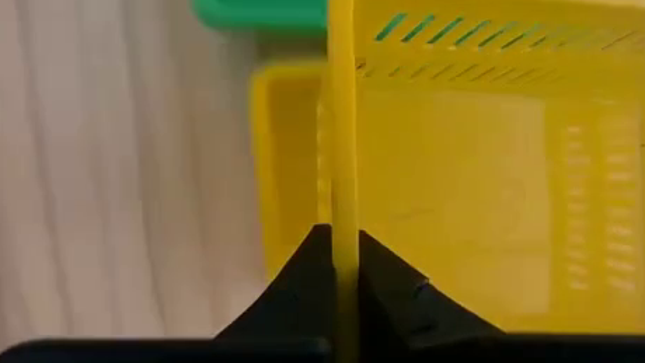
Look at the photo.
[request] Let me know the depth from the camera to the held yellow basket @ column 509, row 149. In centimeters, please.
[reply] 17.4 cm
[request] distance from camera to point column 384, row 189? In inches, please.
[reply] 6.4 in
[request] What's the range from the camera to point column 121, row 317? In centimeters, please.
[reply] 20.6 cm
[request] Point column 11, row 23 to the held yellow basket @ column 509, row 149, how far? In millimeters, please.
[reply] 203 mm
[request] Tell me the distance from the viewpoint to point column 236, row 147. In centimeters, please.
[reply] 21.1 cm
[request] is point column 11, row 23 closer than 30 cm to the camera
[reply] yep
